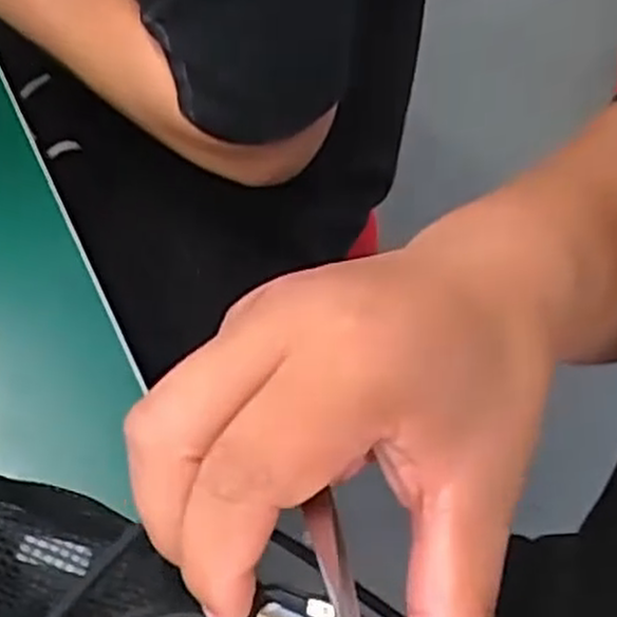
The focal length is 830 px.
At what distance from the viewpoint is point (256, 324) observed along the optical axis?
0.665 ft

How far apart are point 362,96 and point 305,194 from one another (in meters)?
0.085

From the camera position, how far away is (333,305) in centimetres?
20.0

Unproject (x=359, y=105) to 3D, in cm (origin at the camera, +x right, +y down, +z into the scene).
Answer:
(3.7, -15.3, 64.7)

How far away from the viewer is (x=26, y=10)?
1.640 feet

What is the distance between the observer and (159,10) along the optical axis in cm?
44.0

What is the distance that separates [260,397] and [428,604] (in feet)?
0.218

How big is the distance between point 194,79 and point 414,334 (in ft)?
0.984

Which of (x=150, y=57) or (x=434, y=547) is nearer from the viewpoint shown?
(x=434, y=547)

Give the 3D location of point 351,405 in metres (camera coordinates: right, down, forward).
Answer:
(0.009, 0.022, 0.187)

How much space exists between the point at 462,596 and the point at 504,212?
0.156m

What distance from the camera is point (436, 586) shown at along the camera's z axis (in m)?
0.204

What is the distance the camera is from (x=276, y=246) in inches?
26.96

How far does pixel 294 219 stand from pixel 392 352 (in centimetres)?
49.0

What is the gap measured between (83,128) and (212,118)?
25.4 centimetres

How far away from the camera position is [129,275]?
67.8 centimetres

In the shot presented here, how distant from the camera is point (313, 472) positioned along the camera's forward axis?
0.606ft

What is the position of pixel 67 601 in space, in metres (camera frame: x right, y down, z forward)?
(-0.078, 0.094, 0.256)

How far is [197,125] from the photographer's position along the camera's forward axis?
1.558 feet
